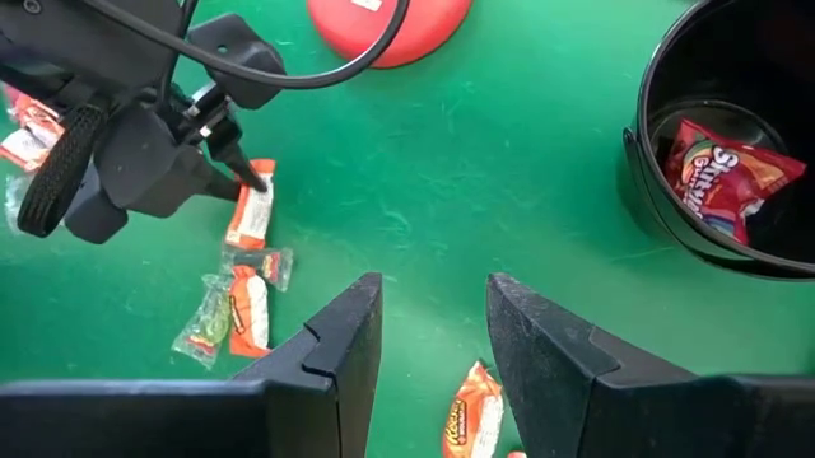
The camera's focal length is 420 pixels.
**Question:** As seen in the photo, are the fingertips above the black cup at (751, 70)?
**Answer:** no

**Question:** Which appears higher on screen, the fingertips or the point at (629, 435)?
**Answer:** the fingertips

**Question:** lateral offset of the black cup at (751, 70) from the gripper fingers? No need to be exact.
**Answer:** right 21cm

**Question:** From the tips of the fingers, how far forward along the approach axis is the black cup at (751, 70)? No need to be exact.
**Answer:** around 19cm

